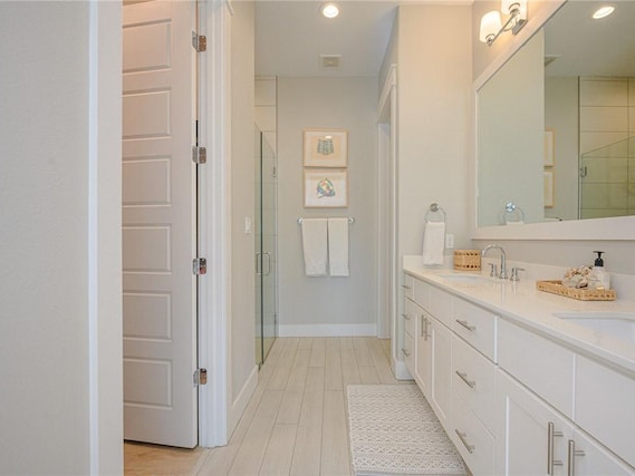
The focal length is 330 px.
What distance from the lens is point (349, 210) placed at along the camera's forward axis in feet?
11.4

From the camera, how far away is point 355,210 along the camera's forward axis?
11.4 feet

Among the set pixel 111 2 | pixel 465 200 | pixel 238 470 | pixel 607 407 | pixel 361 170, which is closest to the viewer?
pixel 607 407

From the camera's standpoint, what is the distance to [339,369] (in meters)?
2.62

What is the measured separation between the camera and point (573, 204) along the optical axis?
4.47ft

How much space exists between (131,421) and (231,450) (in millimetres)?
517

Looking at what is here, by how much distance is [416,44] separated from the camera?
93.6 inches

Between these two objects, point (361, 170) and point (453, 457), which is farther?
point (361, 170)

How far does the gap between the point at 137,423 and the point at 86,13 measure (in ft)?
5.61

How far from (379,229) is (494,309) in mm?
2435

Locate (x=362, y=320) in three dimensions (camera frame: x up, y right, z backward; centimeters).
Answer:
(-88, 48, -350)

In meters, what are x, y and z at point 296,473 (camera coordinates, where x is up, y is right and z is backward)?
(-1.03, -0.09, -1.45)

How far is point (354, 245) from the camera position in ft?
11.5

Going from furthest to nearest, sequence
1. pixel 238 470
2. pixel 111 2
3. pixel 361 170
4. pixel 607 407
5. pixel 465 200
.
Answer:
pixel 361 170, pixel 465 200, pixel 238 470, pixel 111 2, pixel 607 407

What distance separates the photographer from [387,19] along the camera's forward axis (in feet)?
8.43

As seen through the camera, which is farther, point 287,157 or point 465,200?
point 287,157

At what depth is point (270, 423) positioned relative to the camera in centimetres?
185

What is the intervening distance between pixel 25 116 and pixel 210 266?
1.09 metres

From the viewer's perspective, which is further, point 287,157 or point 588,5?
point 287,157

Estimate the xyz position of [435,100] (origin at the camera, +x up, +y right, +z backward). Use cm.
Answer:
(101, 88, -239)

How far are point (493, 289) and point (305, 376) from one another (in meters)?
1.62

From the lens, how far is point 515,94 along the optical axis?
72.8 inches

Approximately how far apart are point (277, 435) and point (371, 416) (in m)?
0.54
